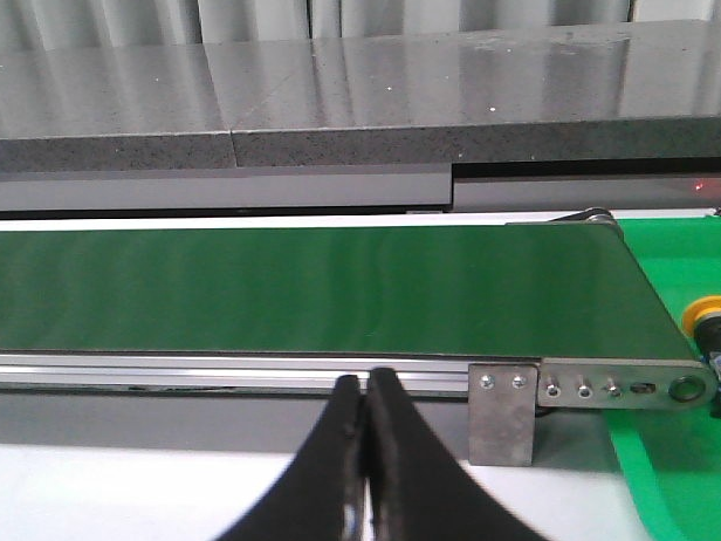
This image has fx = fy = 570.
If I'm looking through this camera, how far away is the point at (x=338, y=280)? Along the camera's viewing axis, the point at (x=338, y=280) is 36.0 centimetres out.
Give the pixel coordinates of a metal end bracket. (x=503, y=413)
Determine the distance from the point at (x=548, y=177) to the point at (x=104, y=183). Going straight from the point at (x=548, y=177) to the point at (x=104, y=183) covers 46.8 centimetres.
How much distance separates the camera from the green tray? The photo places the green tray at a depth of 30.6 centimetres.
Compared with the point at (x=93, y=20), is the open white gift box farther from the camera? The camera can't see the open white gift box from here.
